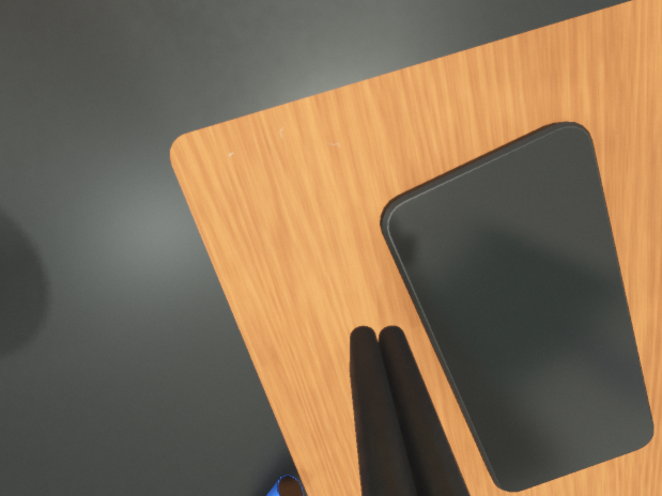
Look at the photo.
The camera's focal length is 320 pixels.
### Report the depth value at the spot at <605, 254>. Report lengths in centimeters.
around 11.8 centimeters

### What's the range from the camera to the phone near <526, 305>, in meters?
around 0.123 meters

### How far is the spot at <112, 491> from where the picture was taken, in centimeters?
around 15.7 centimeters

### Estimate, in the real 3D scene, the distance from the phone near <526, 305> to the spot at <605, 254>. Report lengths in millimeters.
around 33 millimeters

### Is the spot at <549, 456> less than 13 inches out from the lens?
yes

